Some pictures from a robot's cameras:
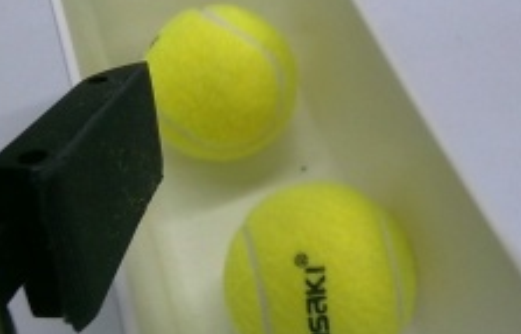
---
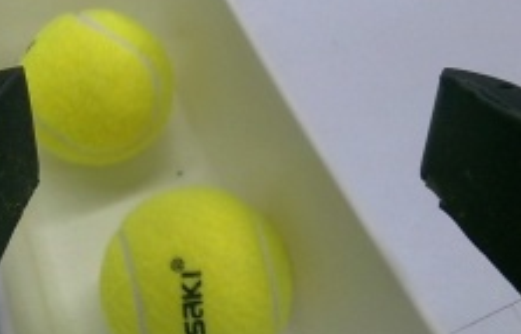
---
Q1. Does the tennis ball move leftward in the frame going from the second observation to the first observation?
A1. no

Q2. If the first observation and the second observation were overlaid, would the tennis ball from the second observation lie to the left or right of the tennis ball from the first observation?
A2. left

